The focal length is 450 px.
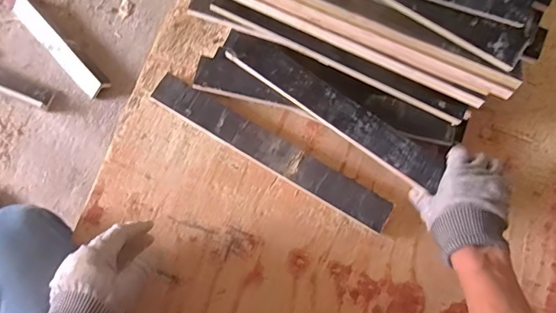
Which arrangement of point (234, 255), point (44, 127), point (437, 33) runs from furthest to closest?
1. point (44, 127)
2. point (234, 255)
3. point (437, 33)

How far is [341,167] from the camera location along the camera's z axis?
65.0 centimetres

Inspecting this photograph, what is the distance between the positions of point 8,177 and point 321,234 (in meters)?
1.056

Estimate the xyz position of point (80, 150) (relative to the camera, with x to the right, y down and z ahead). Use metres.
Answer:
(-0.580, -0.017, 1.315)

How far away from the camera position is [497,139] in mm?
672

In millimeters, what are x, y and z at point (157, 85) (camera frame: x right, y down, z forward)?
(-179, -106, 665)

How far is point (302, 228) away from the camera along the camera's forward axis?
62.4 cm

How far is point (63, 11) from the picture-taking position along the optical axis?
1409 millimetres

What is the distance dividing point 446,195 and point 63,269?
0.453 meters

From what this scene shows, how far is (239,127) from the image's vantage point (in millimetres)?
640

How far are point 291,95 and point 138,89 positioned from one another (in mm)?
229

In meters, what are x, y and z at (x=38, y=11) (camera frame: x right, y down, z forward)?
(-0.749, -0.452, 1.400)

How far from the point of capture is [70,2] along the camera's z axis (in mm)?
1424

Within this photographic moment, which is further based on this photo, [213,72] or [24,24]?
[24,24]

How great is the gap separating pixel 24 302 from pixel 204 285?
8.34 inches

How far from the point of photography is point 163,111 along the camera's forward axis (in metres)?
0.657

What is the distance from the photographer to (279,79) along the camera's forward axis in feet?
2.070

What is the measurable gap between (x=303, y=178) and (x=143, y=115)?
0.250 meters

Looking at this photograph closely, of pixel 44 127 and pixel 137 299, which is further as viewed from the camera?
pixel 44 127

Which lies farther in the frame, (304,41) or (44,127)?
(44,127)

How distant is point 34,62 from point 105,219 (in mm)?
978

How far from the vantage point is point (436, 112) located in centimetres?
61.6

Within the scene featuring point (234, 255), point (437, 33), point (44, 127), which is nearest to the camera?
point (437, 33)
